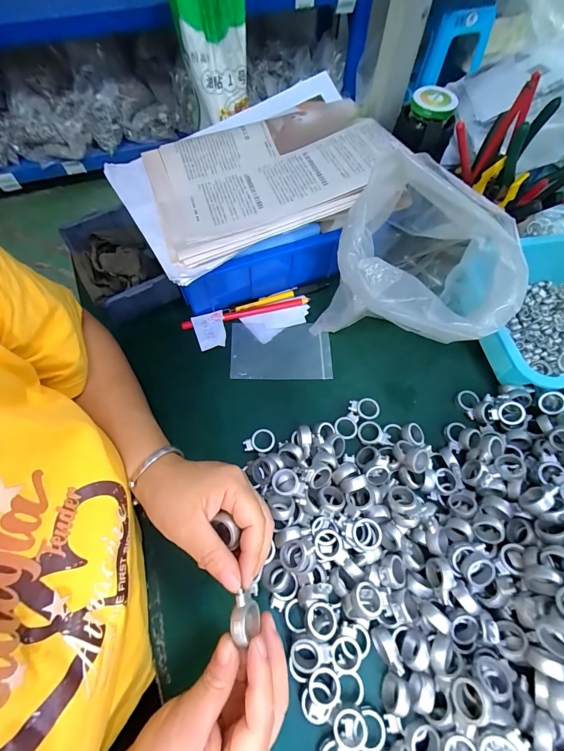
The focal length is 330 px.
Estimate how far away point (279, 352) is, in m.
0.415
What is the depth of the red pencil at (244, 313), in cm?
43.4
